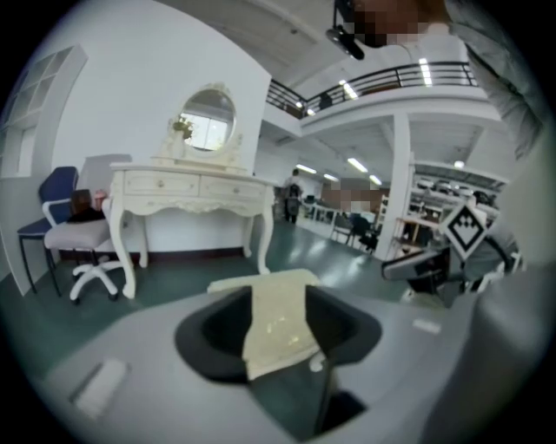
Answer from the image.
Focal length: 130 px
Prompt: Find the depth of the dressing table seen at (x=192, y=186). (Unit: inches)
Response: 23.4

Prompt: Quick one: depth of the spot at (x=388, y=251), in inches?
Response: 60.2

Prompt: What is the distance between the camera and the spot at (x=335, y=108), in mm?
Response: 2020

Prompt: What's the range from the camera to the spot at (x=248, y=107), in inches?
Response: 37.2

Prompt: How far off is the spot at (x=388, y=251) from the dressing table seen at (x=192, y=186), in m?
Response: 2.329

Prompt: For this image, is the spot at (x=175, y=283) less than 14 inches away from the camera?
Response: No

